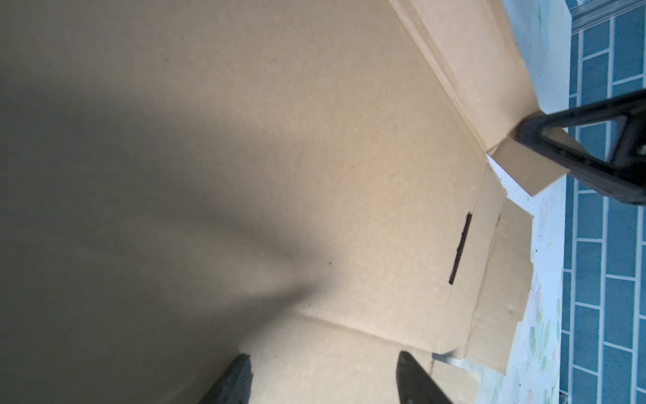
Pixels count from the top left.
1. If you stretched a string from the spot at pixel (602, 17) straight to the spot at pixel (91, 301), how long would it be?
33.2 inches
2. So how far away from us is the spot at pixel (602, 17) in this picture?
20.3 inches
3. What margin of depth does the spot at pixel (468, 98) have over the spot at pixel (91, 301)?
4.5 inches
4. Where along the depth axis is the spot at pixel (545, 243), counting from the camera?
15.4 inches
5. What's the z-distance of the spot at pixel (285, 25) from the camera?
4.4 inches
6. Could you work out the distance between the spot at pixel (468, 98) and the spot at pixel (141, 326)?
8.9 inches
